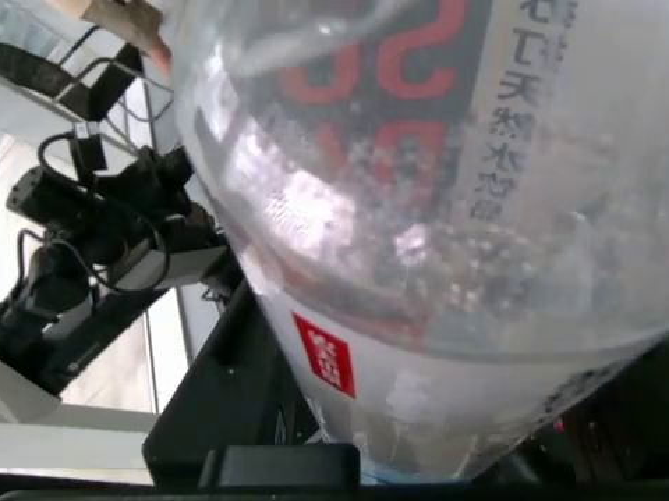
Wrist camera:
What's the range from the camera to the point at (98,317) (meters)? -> 0.592 meters.
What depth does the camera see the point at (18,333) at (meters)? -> 0.569 meters.
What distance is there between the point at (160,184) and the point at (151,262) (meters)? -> 0.093 meters.
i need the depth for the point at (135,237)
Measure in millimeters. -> 548 millimeters.
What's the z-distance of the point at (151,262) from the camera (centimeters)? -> 55.6 centimeters.
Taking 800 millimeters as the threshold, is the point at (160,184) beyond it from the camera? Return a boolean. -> False
